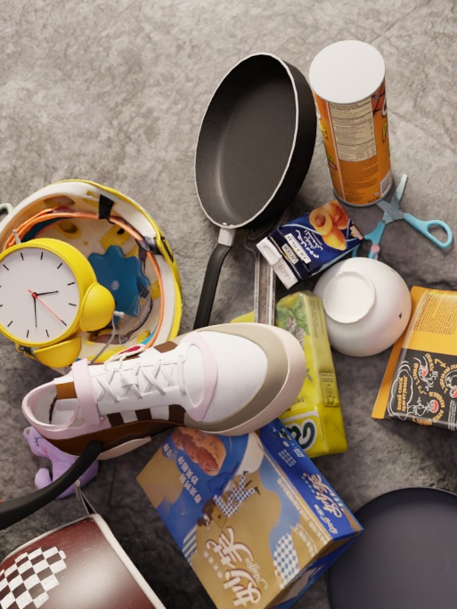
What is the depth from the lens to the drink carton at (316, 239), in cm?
91.9
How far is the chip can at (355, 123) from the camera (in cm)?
89.8
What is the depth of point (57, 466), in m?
0.931
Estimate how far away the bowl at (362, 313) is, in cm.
91.6
